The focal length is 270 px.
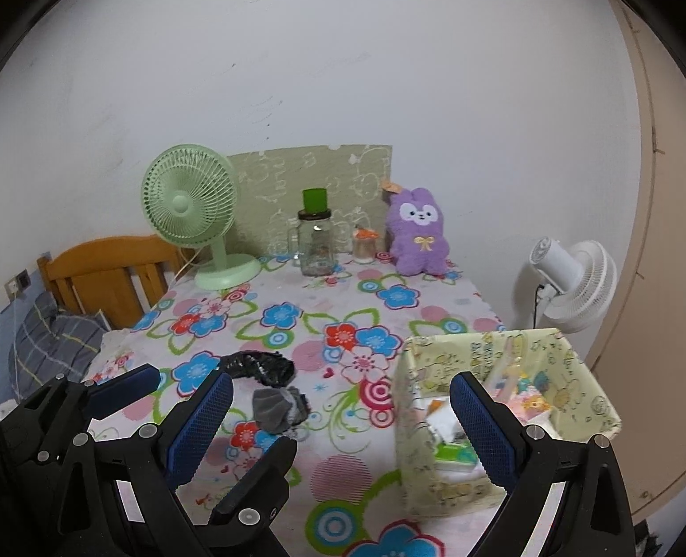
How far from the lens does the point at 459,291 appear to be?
524 mm

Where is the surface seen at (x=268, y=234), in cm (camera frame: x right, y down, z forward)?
(-19.9, -12.1, 70.7)

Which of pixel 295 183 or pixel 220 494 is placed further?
pixel 295 183

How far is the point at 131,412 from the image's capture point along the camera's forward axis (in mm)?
255

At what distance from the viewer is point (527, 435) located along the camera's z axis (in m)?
0.060

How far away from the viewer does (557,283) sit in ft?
1.895

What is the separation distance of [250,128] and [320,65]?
23.6 cm

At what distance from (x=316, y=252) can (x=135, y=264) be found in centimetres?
61.5

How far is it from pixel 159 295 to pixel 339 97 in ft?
2.556

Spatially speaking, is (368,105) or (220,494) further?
(368,105)

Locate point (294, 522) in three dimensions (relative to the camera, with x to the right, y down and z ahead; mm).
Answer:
(-43, 213, 165)

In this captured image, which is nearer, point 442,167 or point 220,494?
point 220,494

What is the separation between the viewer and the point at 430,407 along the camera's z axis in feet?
0.823

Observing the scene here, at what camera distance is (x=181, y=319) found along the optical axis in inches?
18.12

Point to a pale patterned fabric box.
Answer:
(582, 374)

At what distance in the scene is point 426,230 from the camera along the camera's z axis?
57.8cm

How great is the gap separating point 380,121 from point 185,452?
69.3cm

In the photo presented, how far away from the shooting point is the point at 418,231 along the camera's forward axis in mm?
578
